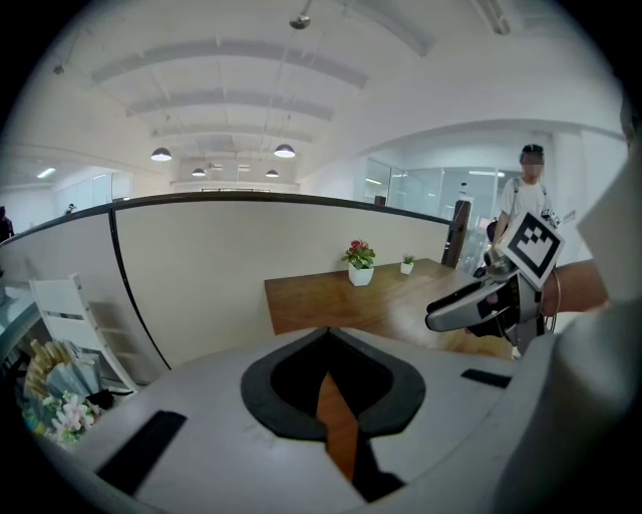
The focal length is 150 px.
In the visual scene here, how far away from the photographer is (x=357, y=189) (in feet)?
10.777

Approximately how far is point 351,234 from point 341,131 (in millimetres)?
3690

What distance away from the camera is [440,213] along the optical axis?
10.090 feet

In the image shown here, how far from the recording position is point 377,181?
11.702ft

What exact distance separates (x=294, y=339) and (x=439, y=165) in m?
4.301

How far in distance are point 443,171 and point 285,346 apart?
14.635ft

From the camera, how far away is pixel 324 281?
1.685ft

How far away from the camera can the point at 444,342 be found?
0.851ft

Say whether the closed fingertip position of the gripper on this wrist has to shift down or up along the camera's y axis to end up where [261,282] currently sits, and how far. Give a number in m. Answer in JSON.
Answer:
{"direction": "down", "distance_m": 0.045}

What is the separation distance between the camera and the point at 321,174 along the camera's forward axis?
13.404ft

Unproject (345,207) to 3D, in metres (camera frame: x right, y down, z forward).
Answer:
(0.079, -0.169, 0.542)

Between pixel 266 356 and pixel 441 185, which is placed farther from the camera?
pixel 441 185

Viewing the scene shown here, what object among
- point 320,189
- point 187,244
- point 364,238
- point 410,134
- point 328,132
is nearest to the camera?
point 187,244

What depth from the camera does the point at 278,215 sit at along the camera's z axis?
17.59 inches

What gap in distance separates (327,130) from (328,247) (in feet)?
14.073

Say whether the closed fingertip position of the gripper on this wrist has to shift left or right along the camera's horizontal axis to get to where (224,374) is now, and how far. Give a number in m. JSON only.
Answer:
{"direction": "left", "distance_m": 0.050}

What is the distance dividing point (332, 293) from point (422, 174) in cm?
439.4

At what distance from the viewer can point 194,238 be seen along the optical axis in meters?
0.355

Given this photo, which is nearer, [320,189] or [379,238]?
[379,238]

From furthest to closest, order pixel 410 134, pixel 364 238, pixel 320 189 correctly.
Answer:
pixel 320 189, pixel 410 134, pixel 364 238

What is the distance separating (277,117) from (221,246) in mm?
4347

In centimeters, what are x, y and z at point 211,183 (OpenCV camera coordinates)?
(-394.8, -244.8, 429.1)

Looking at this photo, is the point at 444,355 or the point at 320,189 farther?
the point at 320,189

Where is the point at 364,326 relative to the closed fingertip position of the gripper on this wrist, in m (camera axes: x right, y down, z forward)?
(0.084, 0.115, 0.210)

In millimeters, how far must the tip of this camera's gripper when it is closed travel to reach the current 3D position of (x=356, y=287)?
399

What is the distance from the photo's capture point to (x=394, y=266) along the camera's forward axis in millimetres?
709

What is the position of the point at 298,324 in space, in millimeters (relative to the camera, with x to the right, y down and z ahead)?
(-57, 158, 312)
